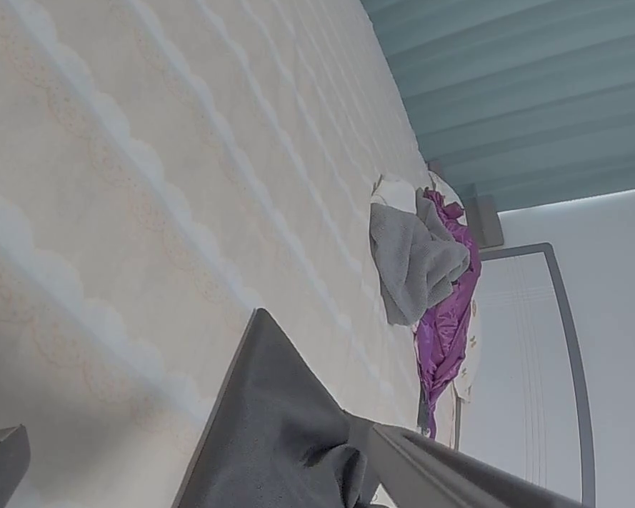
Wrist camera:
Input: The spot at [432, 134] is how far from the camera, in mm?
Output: 1690 millimetres
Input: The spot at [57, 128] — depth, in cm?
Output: 12.2 centimetres
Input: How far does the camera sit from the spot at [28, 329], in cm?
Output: 10.1 centimetres
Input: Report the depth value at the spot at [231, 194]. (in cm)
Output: 23.1 centimetres
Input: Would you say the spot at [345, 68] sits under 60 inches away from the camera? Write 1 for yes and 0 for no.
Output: 1
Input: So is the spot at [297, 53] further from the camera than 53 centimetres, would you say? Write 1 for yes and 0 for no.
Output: 0
